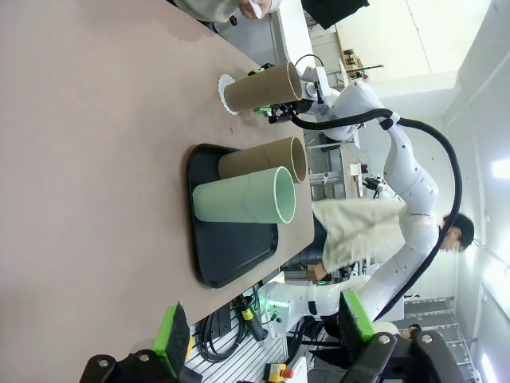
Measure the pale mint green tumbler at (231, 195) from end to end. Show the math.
Real span ≈ 17.0 cm
Endpoints: (193, 195), (295, 195)
Span in the image = 295 − 193 = 102 px
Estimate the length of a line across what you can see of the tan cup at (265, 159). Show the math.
Real span ≈ 16.7 cm
Endpoints: (219, 159), (305, 159)
Span in the image = 305 − 219 = 86 px
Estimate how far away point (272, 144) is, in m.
0.511
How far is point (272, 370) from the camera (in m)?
0.947
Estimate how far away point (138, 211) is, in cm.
37.8
